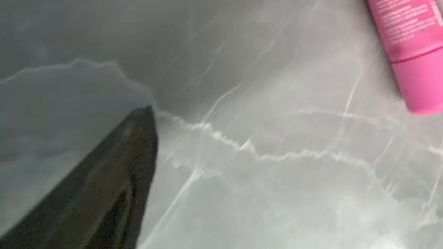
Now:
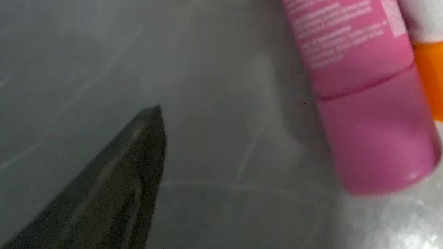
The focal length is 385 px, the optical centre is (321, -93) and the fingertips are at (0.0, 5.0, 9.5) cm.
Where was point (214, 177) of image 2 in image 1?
[334, 108]
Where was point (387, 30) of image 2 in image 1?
[436, 22]
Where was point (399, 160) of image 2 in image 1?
out of view
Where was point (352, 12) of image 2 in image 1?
[417, 11]
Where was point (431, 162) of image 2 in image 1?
out of view
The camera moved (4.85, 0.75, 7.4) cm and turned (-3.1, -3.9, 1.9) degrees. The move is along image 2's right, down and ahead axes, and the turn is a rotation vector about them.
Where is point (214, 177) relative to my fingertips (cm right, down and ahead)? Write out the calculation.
Same point in image 1: (334, 108)
Lens distortion: small
Without the rotation = (334, 108) rotated by (3.1, 3.9, -1.9) degrees = (366, 82)
Shift in x = 366 - 214 = 152 px
Pixels from centre = 366 - 321 = 45 px
Depth = (focal length * move right - pixels from centre * move ahead) / shift = (385 * 4.85 - 45 * 7.4) / 152 = (1867.25 - 333) / 152 = 1534.25 / 152 = 10.1 cm
Right of the camera: about -2.8 cm
Down from the camera: about 6.6 cm
Offset = (right, down, depth) - fingertips = (-2.8, 6.6, 10.1) - (0.0, 5.0, 9.5) = (-2.8, 1.6, 0.6) cm
Is that point where the fingertips would close? maybe
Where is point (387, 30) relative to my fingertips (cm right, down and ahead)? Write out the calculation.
Same point in image 1: (436, 22)
Lens distortion: small
Without the rotation = (436, 22) rotated by (3.1, 3.9, -1.9) degrees = (467, -2)
Shift in x = 467 - 387 = 80 px
Pixels from centre = 467 - 321 = 146 px
Depth = (focal length * move right - pixels from centre * move ahead) / shift = (385 * 4.85 - 146 * 7.4) / 80 = (1867.25 - 1080.4) / 80 = 786.85 / 80 = 9.8 cm
Right of the camera: about 1.7 cm
Down from the camera: about 3.0 cm
Offset = (right, down, depth) - fingertips = (1.7, 3.0, 9.8) - (0.0, 5.0, 9.5) = (1.7, -2.0, 0.3) cm
Is that point where the fingertips would close? maybe
